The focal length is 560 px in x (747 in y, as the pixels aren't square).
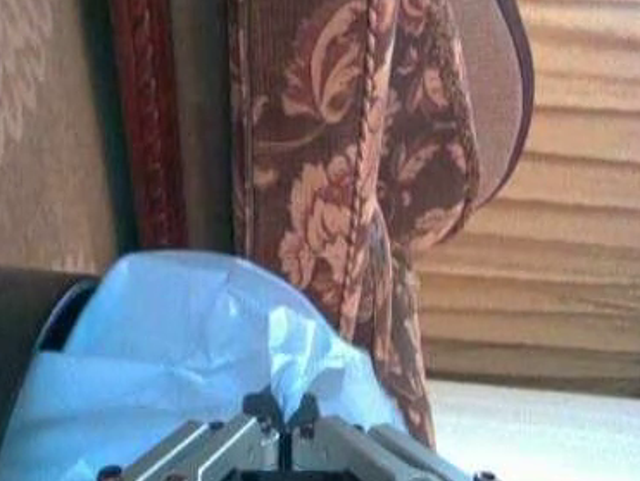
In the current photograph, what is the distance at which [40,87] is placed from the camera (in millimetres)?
694

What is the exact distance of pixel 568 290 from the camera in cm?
298.0

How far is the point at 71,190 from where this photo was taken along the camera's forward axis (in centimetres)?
80.9

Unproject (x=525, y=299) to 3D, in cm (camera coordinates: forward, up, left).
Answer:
(302.7, -22.2, -103.4)

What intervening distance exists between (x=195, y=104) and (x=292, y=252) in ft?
0.72

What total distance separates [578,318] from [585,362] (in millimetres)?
273

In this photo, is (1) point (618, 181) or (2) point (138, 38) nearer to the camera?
(2) point (138, 38)

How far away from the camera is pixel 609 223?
9.080 feet

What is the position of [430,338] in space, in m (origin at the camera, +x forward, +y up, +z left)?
(3.289, -0.415, -0.607)

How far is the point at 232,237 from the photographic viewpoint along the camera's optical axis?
3.047 ft

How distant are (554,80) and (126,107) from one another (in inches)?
81.34

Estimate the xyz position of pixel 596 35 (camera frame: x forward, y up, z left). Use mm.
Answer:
(2331, 608, -1071)

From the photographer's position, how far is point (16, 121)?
25.29 inches

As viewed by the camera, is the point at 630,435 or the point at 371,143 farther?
the point at 630,435

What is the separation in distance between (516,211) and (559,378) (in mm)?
950

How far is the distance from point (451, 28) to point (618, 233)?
1.74 metres

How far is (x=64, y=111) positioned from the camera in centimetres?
76.5

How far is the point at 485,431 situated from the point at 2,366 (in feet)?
9.48

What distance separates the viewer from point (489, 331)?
3.17m

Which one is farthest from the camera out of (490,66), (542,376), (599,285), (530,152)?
(542,376)

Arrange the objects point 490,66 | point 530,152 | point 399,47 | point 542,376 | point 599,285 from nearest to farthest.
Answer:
point 399,47
point 490,66
point 530,152
point 599,285
point 542,376

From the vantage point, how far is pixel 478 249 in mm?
2899

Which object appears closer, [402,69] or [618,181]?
[402,69]
